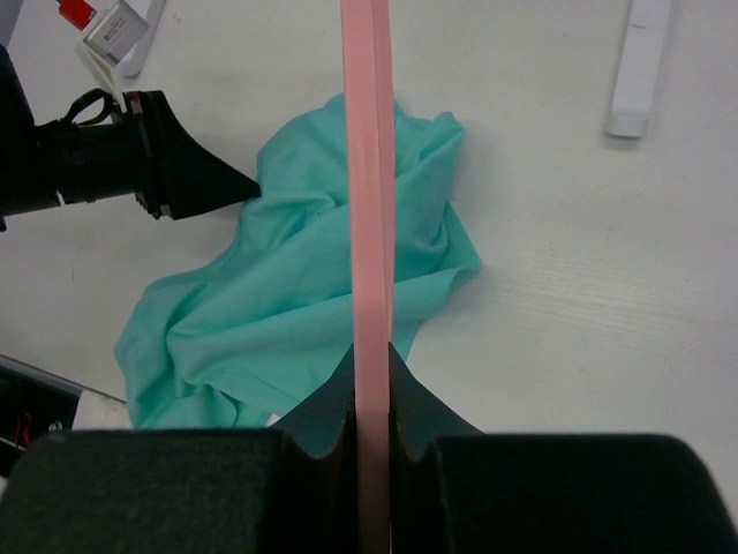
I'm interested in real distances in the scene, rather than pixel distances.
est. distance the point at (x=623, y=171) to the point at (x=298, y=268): 28.4 centimeters
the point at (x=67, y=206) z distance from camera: 56.9 centimeters
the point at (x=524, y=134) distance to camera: 40.9 centimeters
